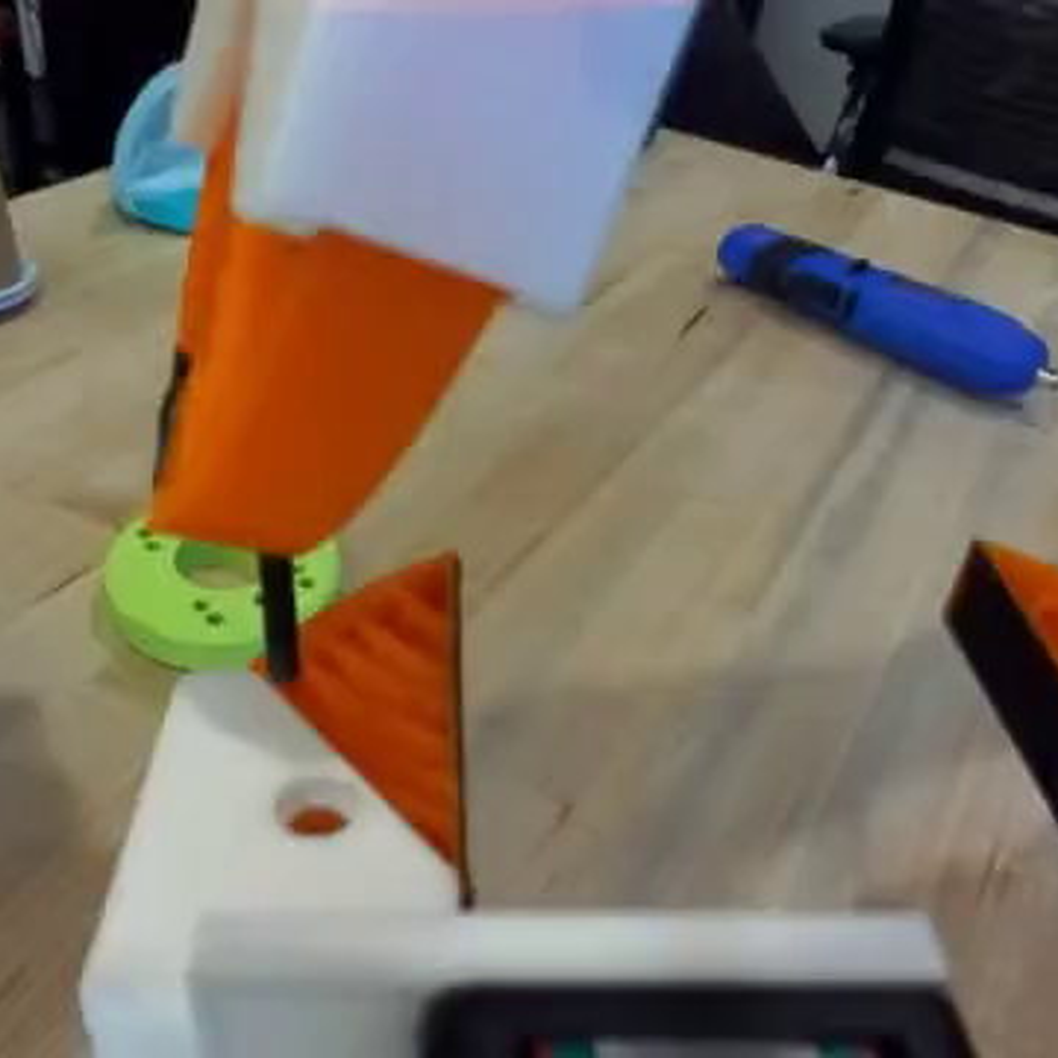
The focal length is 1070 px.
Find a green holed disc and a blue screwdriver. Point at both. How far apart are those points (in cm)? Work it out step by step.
Green holed disc: at (180, 583), depth ≈ 39.3 cm
Blue screwdriver: at (938, 333), depth ≈ 59.1 cm
Gap across the image ≈ 39.1 cm
Depth gap = 59.1 - 39.3 = 19.8 cm
Total distance = √(gap across the image² + depth gap²) = √(39.1² + 19.8²) = 43.8 cm
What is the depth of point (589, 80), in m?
0.087
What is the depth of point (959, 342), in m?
0.585
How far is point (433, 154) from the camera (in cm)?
8.7
